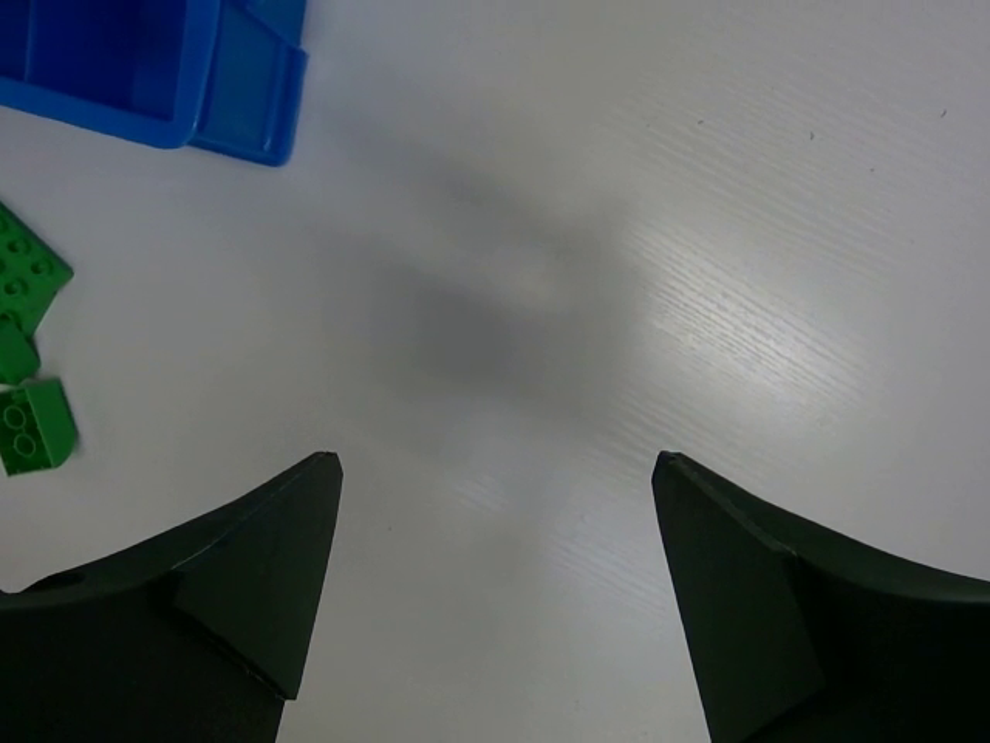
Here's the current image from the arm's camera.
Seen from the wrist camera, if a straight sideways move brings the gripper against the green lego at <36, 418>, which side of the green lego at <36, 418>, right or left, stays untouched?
left
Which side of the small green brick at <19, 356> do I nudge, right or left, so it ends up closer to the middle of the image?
left
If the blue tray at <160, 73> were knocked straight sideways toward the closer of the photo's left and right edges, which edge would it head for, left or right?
left
